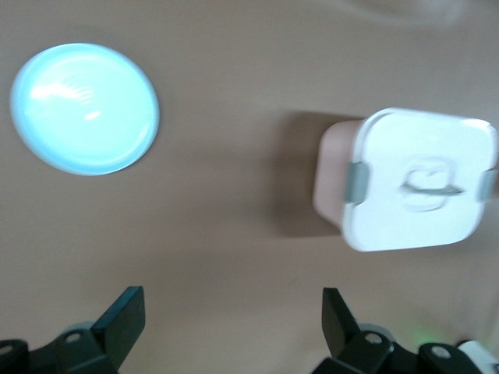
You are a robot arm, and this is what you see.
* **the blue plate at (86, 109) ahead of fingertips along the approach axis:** 296mm
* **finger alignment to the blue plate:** Left 236mm, then up 157mm
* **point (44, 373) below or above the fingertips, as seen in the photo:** Below
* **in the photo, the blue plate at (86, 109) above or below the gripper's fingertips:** Above
